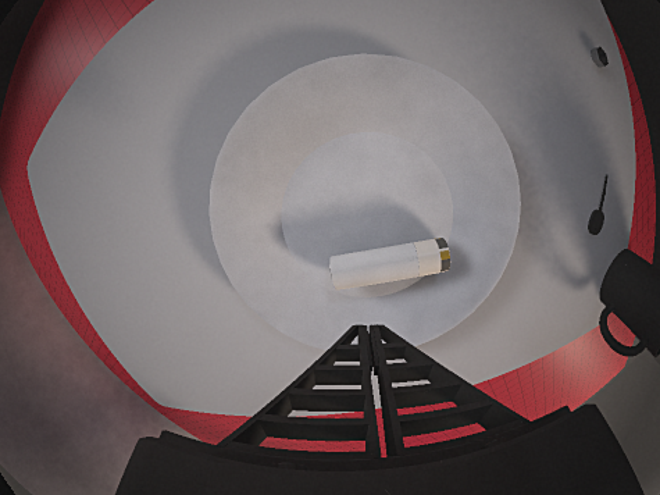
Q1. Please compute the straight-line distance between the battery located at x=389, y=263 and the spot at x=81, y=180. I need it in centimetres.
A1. 28.8 cm

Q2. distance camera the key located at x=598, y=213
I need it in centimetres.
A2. 12.8 cm

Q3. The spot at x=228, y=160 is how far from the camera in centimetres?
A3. 12.6 cm

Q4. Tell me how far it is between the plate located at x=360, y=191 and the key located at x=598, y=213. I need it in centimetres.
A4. 21.6 cm

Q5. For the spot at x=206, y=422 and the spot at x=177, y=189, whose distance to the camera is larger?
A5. the spot at x=206, y=422

